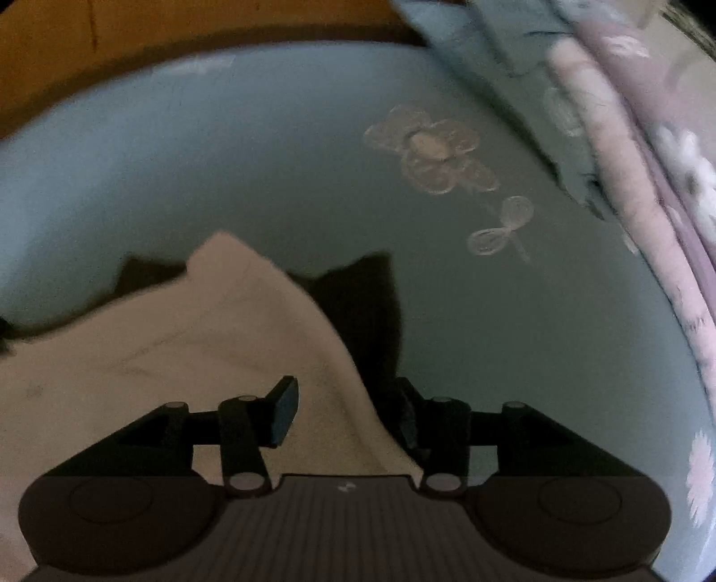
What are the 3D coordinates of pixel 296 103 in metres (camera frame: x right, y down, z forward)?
(-0.056, -0.230, 0.323)

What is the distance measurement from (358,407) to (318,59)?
478 millimetres

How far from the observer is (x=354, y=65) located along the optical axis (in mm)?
398

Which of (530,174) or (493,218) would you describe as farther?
(530,174)

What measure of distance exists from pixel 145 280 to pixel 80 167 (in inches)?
7.40

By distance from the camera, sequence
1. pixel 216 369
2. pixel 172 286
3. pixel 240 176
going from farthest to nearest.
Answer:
pixel 240 176 > pixel 172 286 > pixel 216 369

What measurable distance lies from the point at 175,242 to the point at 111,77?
398 mm

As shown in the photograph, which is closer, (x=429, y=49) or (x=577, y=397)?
(x=577, y=397)

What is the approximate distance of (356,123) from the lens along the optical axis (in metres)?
0.32

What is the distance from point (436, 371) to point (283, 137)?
254mm

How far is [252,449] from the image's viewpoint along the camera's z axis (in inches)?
2.63

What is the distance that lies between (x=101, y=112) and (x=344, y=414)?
1.467ft

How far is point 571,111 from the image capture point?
350mm

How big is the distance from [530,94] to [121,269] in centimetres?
55.7

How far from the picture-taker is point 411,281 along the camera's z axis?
0.24m

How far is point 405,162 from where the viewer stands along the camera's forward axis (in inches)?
11.97

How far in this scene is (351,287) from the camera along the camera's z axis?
9.03 inches

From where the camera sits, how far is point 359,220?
258mm

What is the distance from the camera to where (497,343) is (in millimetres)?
230

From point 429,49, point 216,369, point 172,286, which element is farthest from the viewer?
point 429,49

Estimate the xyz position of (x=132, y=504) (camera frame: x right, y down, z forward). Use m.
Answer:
(-0.040, 0.037, 0.044)

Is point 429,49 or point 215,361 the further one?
point 429,49

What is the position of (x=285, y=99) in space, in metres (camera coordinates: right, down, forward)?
(-0.070, -0.240, 0.325)
